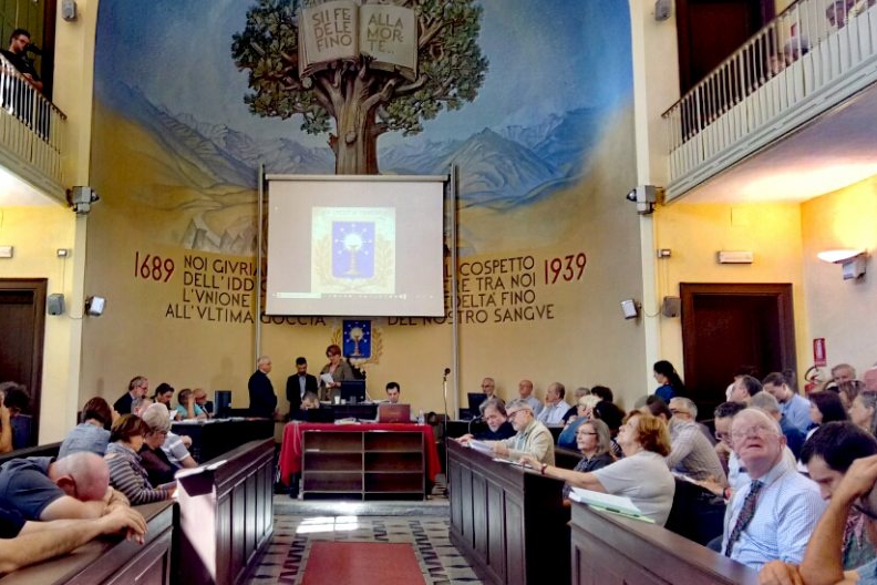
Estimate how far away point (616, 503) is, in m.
3.074
